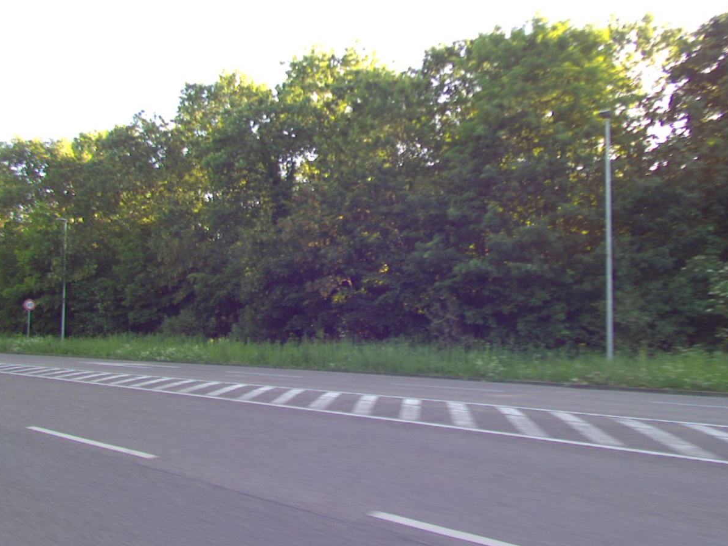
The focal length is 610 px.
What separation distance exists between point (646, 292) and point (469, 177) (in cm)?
744

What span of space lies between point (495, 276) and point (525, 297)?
1.63m

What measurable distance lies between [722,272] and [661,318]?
268 centimetres

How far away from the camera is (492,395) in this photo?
43.1 feet

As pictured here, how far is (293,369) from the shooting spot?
21.7 meters

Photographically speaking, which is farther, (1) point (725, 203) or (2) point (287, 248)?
(2) point (287, 248)

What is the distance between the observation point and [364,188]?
2878cm

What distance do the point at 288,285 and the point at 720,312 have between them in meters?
19.2

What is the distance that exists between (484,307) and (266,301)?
35.8ft

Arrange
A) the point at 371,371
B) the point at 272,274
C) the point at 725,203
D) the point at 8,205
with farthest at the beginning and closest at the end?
the point at 8,205 → the point at 272,274 → the point at 725,203 → the point at 371,371

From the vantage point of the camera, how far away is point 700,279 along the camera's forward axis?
838 inches

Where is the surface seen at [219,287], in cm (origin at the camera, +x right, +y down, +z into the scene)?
(-848, 86, 3530)

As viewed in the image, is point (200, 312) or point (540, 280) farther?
point (200, 312)

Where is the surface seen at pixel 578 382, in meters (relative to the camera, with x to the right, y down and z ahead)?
(5.60, 2.77, 15.86)

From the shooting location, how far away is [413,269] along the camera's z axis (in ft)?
81.6

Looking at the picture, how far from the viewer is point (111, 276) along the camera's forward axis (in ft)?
143

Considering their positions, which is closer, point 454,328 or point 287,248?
point 454,328

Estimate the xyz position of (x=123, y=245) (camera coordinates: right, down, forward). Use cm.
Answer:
(-1696, -185, 4237)

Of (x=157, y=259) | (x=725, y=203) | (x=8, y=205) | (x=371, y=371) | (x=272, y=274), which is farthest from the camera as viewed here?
(x=8, y=205)

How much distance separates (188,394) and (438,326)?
15.1 metres

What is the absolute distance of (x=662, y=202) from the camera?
79.1 ft

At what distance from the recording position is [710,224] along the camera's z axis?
22978 mm

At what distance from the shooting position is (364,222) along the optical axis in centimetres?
2802
